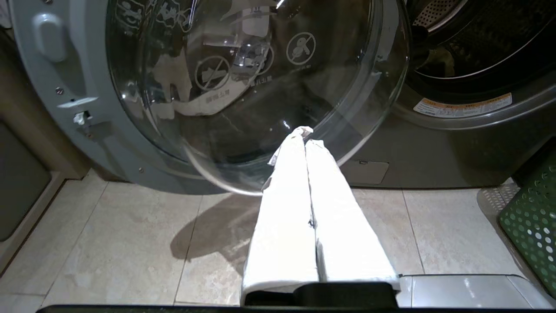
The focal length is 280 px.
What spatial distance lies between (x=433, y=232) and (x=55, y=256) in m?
1.131

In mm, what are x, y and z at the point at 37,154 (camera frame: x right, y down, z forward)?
(-739, -19, 857)

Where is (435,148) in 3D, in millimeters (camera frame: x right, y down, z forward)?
(452, -36, 803)

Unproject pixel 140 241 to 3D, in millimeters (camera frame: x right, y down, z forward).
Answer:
(-415, 246, 844)

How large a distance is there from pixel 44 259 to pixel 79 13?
0.838 m

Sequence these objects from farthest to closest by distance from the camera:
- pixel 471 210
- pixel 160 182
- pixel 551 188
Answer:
pixel 471 210, pixel 551 188, pixel 160 182

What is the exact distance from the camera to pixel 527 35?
0.743 metres

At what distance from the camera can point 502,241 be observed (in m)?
0.846

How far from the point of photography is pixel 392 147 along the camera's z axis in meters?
0.803

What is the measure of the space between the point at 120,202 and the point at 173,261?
0.300 metres

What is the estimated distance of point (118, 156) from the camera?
38.8 centimetres

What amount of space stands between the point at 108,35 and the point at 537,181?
97.0cm

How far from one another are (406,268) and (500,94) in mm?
526

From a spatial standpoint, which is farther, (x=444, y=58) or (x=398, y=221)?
(x=398, y=221)

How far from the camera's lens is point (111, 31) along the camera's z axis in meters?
0.290

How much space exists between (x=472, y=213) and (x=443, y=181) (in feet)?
0.455

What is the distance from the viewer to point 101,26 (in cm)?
28.1

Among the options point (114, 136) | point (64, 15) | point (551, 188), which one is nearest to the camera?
point (64, 15)

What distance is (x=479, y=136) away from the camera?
77.0 cm

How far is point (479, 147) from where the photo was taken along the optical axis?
0.803 metres

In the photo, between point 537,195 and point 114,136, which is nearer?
point 114,136

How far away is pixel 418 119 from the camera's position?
28.98 inches

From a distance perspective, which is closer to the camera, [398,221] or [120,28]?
[120,28]
